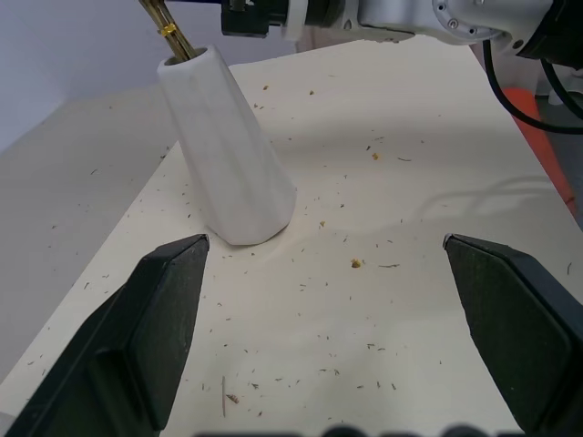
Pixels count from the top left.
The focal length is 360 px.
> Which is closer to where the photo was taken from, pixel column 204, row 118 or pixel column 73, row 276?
Pixel column 204, row 118 is the nearer one.
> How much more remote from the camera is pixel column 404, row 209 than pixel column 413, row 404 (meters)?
by 0.102 meters
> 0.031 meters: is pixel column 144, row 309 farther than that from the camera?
Yes
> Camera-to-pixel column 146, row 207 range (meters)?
I'd estimate 0.377 meters.
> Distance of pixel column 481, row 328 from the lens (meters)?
About 0.087 meters.
